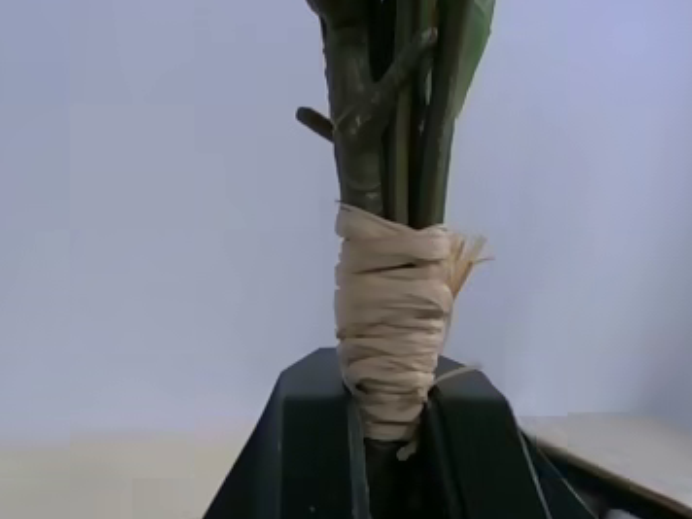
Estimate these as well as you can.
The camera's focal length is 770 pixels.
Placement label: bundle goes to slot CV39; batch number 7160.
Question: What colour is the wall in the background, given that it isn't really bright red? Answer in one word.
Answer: Lavender

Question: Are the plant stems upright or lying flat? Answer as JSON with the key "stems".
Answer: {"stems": "upright"}

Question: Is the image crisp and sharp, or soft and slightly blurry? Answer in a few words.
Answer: Soft and slightly blurry

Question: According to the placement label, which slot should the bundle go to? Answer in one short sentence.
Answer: The bundle should go to slot CV39.

Question: What's the distance to the point at (475, 508) from the camera position? I need it in meters.
Answer: From where the picture was taken, the point at (475, 508) is about 0.063 metres away.

